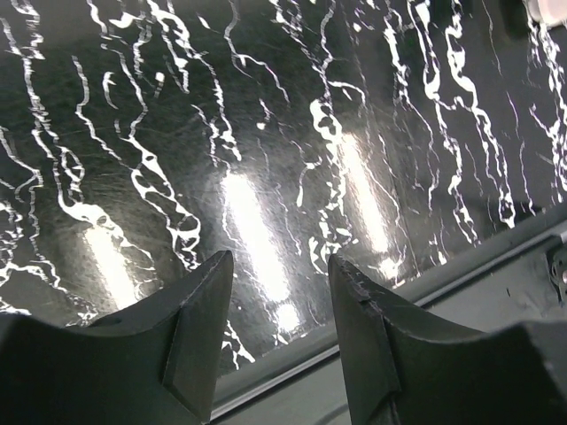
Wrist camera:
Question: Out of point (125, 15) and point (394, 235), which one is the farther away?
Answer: point (394, 235)

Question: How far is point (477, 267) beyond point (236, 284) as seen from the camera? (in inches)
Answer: 3.3 inches

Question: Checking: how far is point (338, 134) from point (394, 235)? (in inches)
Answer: 4.6 inches

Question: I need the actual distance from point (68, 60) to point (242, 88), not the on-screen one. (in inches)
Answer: 5.2 inches

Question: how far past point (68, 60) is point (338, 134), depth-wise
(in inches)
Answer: 2.8 inches

